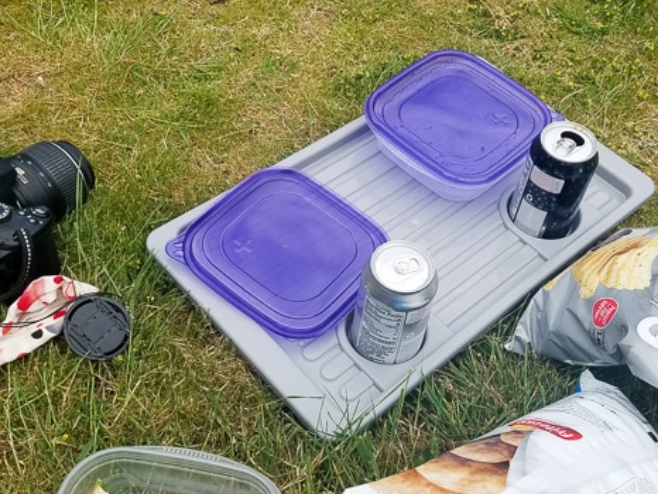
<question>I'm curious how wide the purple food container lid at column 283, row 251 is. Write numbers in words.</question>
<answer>sixteen centimetres</answer>
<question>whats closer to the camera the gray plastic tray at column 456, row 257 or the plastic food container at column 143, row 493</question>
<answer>the plastic food container</answer>
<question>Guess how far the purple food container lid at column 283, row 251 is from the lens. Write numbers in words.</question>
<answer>eighty-four centimetres</answer>
